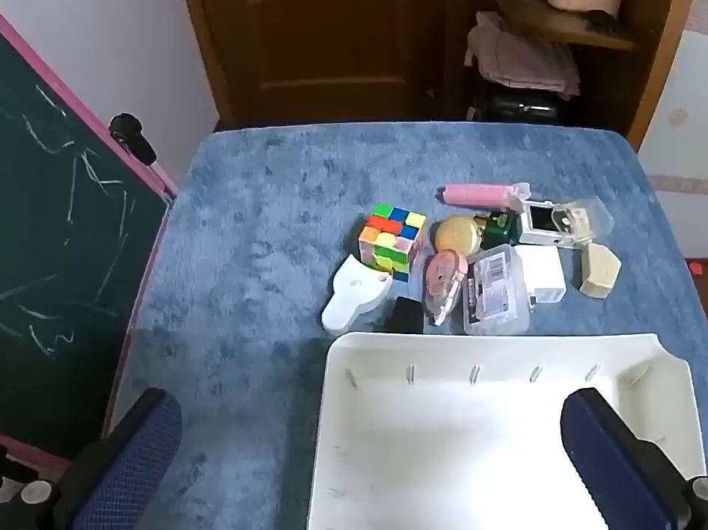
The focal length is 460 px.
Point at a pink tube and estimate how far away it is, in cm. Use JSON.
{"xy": [482, 196], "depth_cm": 51.4}
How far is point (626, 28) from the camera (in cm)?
78.2
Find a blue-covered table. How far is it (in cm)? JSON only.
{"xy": [246, 285], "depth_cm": 49.4}
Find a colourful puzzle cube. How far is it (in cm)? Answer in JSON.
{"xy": [392, 241], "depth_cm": 45.4}
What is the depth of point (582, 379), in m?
0.401
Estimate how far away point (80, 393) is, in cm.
51.3
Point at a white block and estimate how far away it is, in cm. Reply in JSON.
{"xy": [542, 274], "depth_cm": 45.0}
